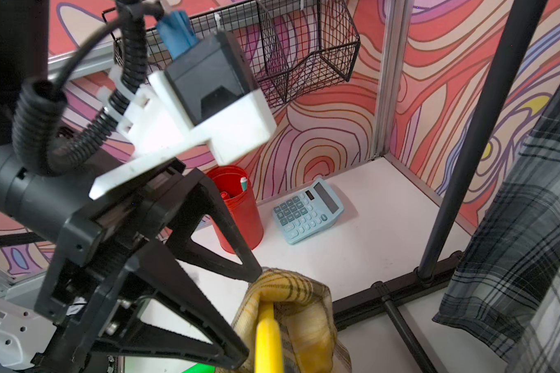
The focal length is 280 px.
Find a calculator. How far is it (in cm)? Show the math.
Pixel: (312, 209)
Edges: (281, 230), (335, 194)
Size in pixels = √((335 - 281)² + (230 - 194)²) = 65 px
Real size ≈ 14.8 cm
Distance = focal length × real size / size in pixels = 280 × 14.8 / 65 = 63.8 cm
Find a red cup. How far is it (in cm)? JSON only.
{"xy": [241, 202], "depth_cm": 53.2}
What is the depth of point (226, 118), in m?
0.126
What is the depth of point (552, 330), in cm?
15.6
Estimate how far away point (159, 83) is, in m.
0.121
